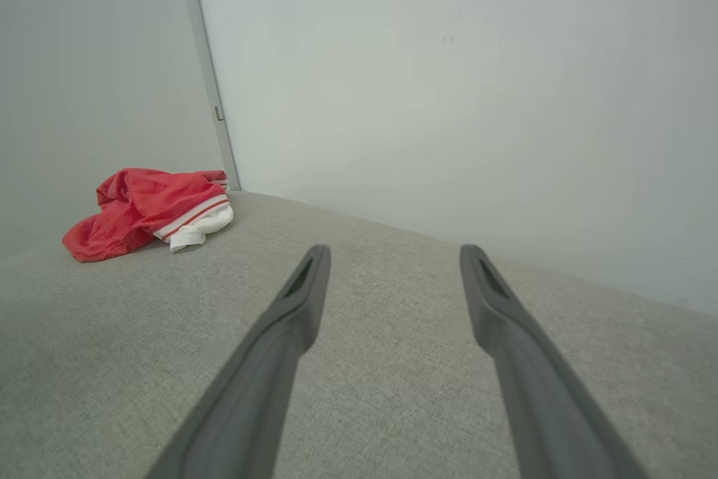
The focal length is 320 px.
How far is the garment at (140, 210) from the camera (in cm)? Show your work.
True size: about 18.7 cm
Edges: (88, 217), (228, 200)
Size in pixels = sqrt((228 - 88)^2 + (217 - 200)^2) = 141 px
Distance from the camera = focal length * true size / size in pixels = 320 * 18.7 / 141 = 42.4 cm
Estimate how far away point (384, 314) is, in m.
0.276
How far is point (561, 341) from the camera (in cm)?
25.1
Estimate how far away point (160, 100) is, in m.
0.756
